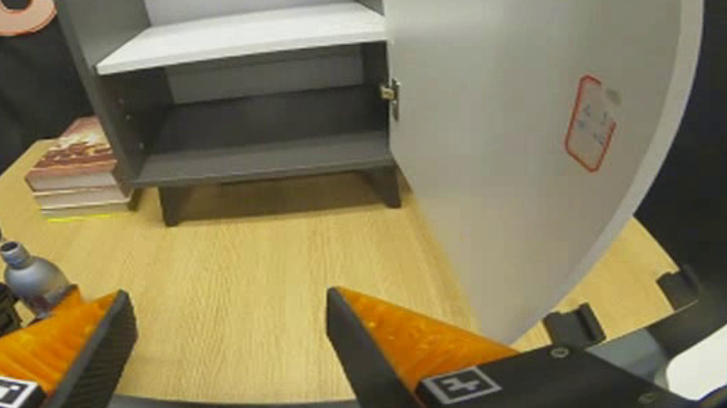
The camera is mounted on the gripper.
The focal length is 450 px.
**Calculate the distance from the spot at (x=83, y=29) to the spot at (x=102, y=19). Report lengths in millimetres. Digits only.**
78

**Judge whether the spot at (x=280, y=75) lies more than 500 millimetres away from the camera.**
yes

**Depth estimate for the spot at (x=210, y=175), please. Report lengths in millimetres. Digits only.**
628

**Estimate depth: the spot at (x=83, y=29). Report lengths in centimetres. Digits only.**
44.1

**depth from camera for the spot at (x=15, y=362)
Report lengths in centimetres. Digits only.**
7.6

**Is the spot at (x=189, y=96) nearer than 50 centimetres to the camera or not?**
no

